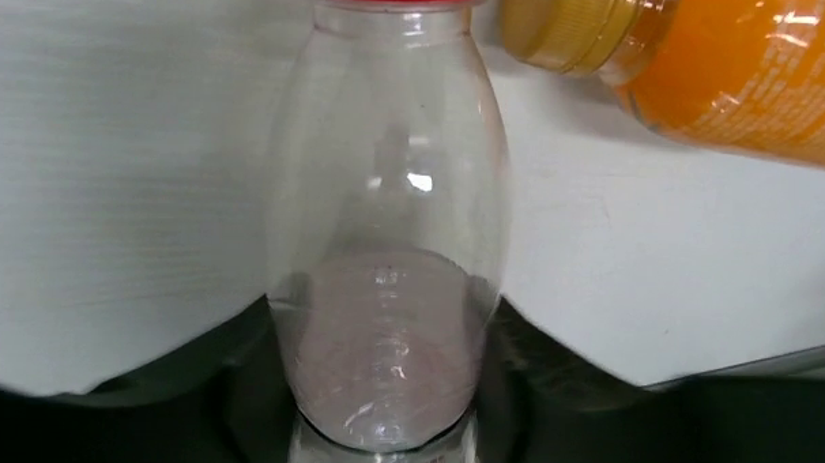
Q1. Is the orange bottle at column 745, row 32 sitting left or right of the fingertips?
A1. That's right.

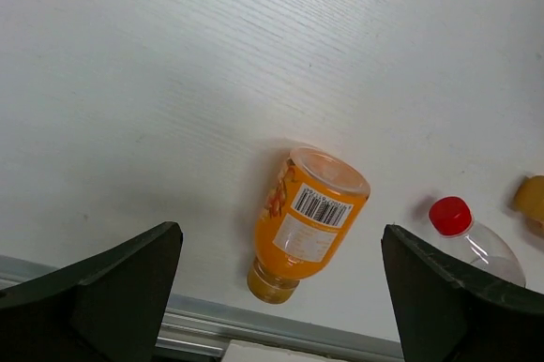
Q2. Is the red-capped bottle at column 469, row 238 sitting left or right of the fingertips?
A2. That's right.

